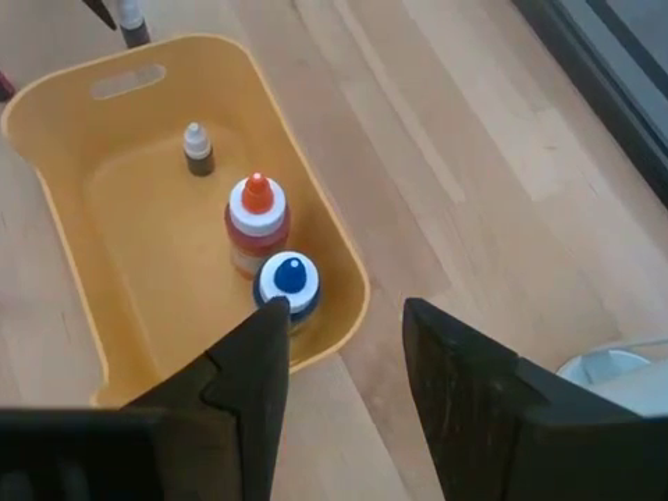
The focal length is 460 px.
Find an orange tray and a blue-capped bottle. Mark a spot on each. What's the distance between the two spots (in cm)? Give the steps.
Orange tray: pixel (96, 120), depth ≈ 28.9 cm
Blue-capped bottle: pixel (285, 279), depth ≈ 20.8 cm
Offset across the image ≈ 15.8 cm
Depth offset = 28.9 - 20.8 = 8.1 cm
Distance = sqrt(offset across the image^2 + depth offset^2) = sqrt(15.8^2 + 8.1^2) = 17.8 cm
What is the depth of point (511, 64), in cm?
38.8
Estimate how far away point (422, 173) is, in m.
0.345
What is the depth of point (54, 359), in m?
0.279
